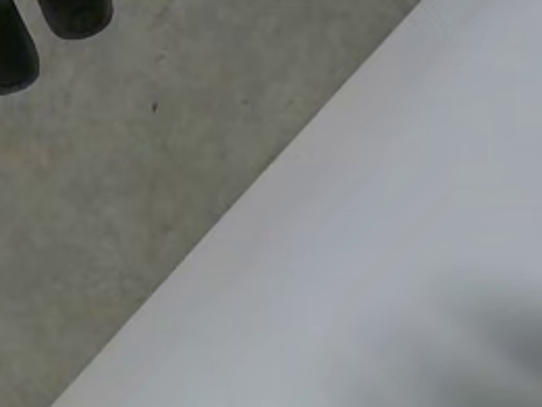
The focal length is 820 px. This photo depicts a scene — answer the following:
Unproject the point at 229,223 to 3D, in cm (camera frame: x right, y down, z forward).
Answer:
(-3.2, 1.6, 64.9)

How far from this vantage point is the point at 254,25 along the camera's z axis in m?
0.665

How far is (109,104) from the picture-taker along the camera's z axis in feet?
2.137

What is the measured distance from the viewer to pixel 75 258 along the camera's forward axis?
665 mm

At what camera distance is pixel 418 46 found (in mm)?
607

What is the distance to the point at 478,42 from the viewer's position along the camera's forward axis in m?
0.523

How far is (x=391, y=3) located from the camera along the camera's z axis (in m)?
0.685

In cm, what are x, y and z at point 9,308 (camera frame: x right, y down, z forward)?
(-20.9, 8.5, 66.0)

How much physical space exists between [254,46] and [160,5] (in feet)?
0.259

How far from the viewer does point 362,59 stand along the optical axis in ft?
2.251

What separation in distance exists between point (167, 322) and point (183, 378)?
114 millimetres

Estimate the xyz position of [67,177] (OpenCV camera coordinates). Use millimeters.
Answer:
(-159, -19, 653)

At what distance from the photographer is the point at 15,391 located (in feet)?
2.204

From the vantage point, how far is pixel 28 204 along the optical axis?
25.61 inches

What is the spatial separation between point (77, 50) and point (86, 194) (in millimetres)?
110
